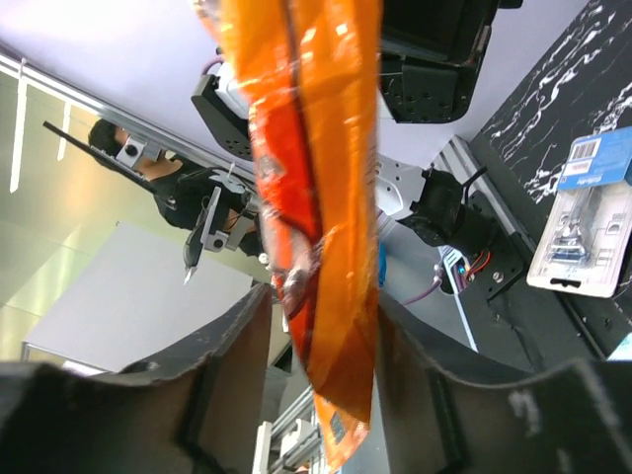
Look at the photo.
Query: What distance separates the surface at <5, 189> from the camera? (in metres) Answer in a sentence.
Result: Relative to the camera, the surface at <5, 189> sits at a depth of 2.799 m.
Query: Which sits closer to the camera, the surface at <80, 235> or the surface at <214, 164>, in this frame? Answer in a sentence.
Result: Comparing the surface at <80, 235> and the surface at <214, 164>, the smaller distance from the camera belongs to the surface at <214, 164>.
Query: the surface at <62, 60> vs the surface at <592, 38>, which is further away
Answer in a sentence.
Result: Ranking the surface at <62, 60> and the surface at <592, 38> by depth, the farther comes out as the surface at <62, 60>.
